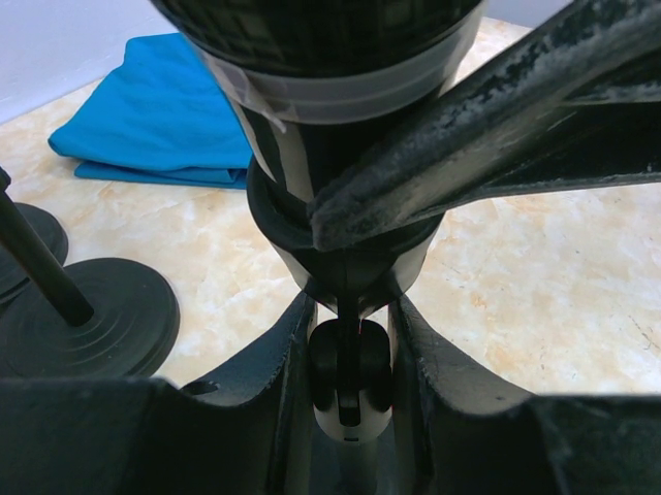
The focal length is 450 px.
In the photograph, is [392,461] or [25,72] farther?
[25,72]

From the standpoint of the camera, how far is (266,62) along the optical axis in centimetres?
5.3

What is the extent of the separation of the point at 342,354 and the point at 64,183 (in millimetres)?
395

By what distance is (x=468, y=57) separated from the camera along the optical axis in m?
0.58

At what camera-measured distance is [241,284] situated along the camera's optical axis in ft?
1.10

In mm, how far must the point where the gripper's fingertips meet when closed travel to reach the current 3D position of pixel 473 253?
231

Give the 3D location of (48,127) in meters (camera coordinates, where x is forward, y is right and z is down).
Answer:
(0.470, -0.290, -0.124)

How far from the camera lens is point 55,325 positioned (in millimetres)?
288

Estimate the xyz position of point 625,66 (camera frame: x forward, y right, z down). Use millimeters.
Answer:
(50, 35, -21)

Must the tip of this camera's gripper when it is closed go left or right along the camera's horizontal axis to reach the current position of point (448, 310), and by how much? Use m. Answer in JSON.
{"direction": "right", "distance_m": 0.077}

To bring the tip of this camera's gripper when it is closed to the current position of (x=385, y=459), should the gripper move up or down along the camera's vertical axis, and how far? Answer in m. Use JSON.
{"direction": "down", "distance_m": 0.096}

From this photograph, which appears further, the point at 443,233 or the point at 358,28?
the point at 443,233

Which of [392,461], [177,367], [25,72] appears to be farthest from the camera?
[25,72]

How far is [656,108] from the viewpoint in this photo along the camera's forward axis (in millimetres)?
71

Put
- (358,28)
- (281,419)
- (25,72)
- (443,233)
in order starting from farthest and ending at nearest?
(25,72) → (443,233) → (281,419) → (358,28)

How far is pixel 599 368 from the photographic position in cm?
28.4

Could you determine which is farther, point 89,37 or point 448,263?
point 89,37

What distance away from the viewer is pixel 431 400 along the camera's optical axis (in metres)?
0.07

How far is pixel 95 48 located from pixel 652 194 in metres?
0.64

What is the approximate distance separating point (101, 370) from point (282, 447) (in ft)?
0.81

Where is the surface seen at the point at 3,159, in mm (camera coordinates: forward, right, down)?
(435, -308, -84)

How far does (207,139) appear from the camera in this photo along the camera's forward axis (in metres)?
0.42

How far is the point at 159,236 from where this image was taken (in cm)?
36.6

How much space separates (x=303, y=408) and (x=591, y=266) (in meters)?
0.33

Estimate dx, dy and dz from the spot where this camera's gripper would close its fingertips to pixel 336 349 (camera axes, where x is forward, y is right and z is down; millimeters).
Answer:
(-37, -7, 6)

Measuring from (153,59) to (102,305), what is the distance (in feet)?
1.12

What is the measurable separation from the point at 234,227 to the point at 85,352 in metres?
0.14
